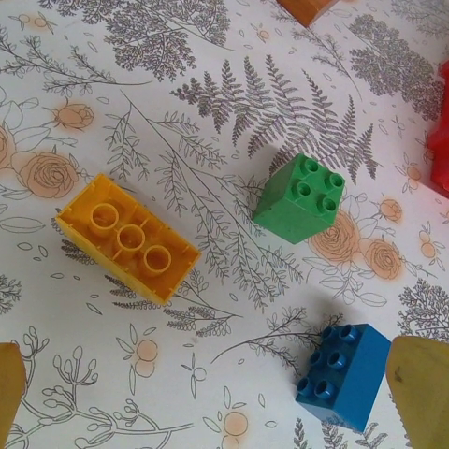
If a finger tracing straight across the picture must touch the blue block seen at column 339, row 388 before the yellow lego seen at column 104, row 220, does it start from the left or right?
(1) right
(2) left
1
To put the green block seen at column 299, row 201 dead centre, is aiming the camera a bit more to the right the correct fix?
(1) no
(2) yes
2
After mirroring the image left-to-right, would the yellow lego seen at column 104, row 220 sit to the left or right of the blue block seen at column 339, row 388?
(1) left
(2) right
2
Suppose the image is rotated 180 degrees. Which of the blue block seen at column 339, row 388 or the green block seen at column 299, row 201 would end up nearer the top edge?
(1) the green block
(2) the blue block
2
